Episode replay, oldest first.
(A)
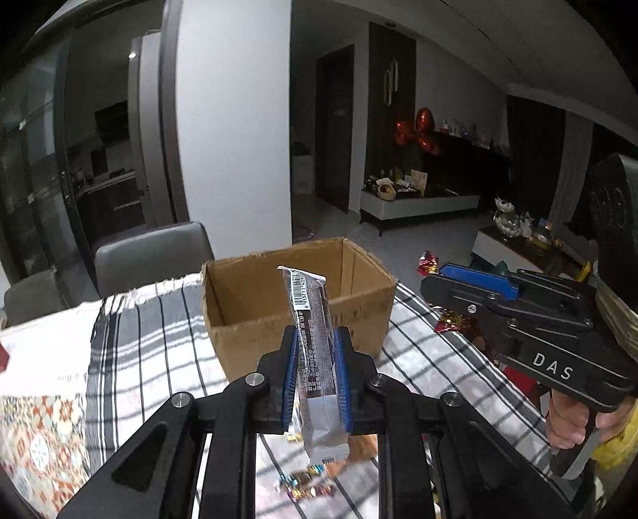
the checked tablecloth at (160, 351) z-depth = 36.9 cm
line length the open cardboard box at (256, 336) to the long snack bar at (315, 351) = 15.2 cm
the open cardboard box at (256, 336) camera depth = 24.8 cm
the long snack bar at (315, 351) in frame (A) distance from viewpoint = 11.3 cm
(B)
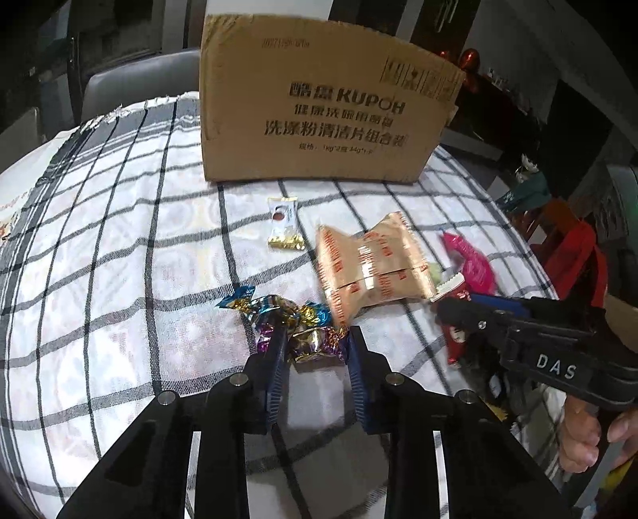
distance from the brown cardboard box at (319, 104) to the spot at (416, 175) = 14.7 cm
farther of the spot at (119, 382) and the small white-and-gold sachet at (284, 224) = the small white-and-gold sachet at (284, 224)
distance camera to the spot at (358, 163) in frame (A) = 247.3 cm
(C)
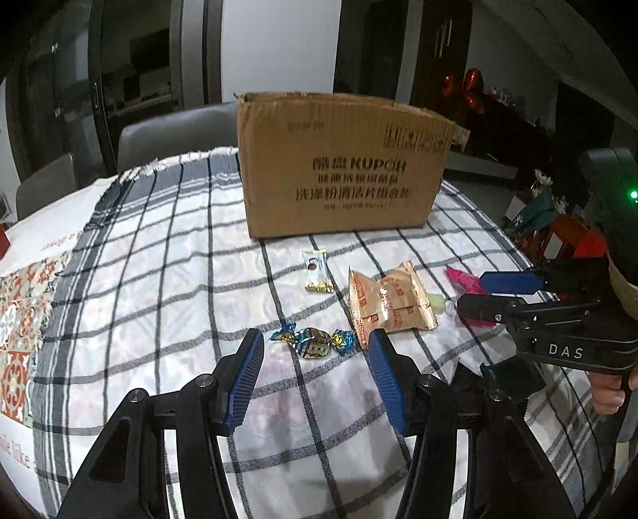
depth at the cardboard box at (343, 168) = 22.7 cm
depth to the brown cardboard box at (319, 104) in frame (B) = 16.1 cm
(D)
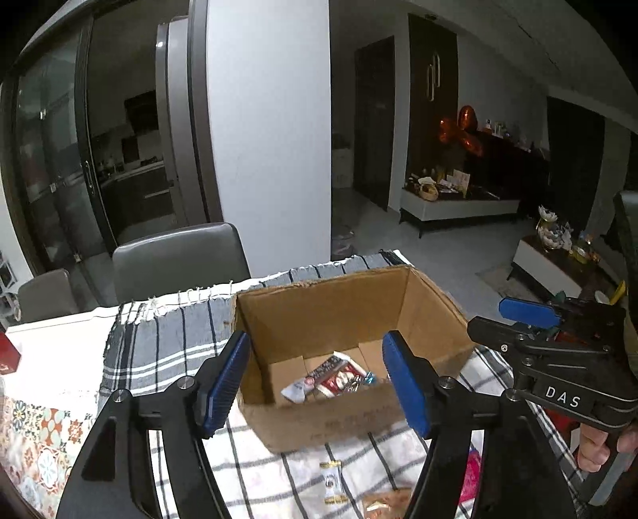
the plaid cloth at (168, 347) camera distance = 37.6 cm
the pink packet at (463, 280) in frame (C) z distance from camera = 22.8 cm
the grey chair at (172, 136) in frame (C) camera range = 48.3 cm
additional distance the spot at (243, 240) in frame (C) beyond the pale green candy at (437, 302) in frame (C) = 5.7 cm
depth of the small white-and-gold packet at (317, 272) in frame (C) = 23.7 cm
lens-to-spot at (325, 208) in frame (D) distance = 135.9 cm
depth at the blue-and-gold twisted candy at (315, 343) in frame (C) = 17.7 cm
